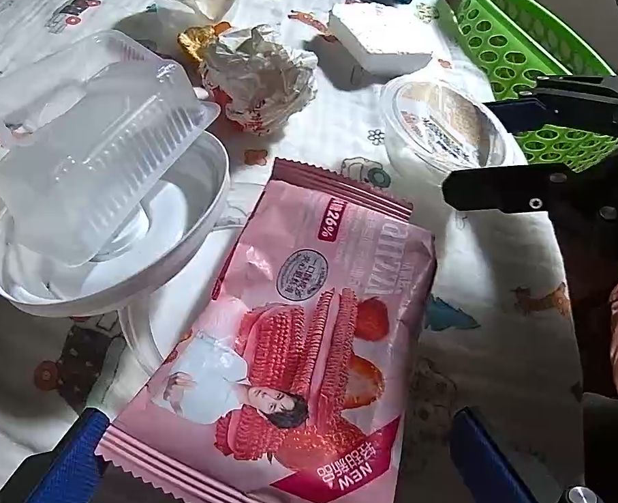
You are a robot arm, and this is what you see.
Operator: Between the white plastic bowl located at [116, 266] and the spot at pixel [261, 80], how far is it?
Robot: 10.0 centimeters
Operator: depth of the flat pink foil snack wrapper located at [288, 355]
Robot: 11.8 centimeters
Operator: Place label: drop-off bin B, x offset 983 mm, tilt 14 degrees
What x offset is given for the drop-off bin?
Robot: The x offset given is 983 mm.
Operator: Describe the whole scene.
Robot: A table covered with a white cloth printed with small colourful pictures holds a pink snack packet showing a person and strawberries. Around it are a white dish with a clear plastic tray on it, a crumpled wrapper, a white block and a round tub with a clear top. A green basket with holes stands at the upper right, and dark gripper parts reach in from the right and the bottom.
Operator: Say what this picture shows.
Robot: A pink snack packet lies on a patterned cloth among plastic containers, crumpled wrapping and a green basket, with dark gripper parts at the edges.
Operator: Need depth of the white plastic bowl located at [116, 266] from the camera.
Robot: 12.9 centimeters
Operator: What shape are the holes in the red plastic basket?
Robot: The basket is green; its holes are oval.
